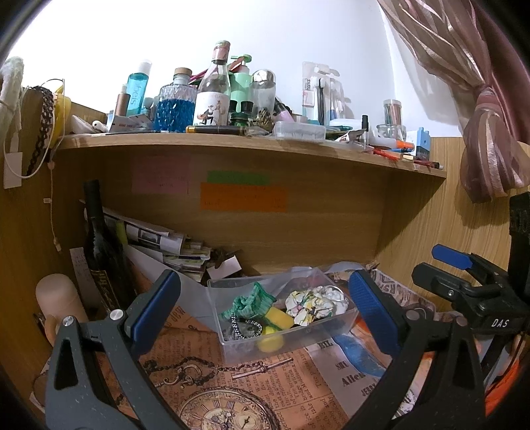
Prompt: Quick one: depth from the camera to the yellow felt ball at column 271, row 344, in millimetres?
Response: That's 270 millimetres.

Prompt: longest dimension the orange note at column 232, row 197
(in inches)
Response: My estimate is 8.2 inches.

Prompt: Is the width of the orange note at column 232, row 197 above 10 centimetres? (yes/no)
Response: No

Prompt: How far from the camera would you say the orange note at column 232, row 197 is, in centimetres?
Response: Depth: 47.5 centimetres.

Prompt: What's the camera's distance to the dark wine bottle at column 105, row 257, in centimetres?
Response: Approximately 23.4 centimetres.

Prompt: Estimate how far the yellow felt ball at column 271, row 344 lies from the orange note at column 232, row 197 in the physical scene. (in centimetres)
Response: Somewhere around 32.8 centimetres.

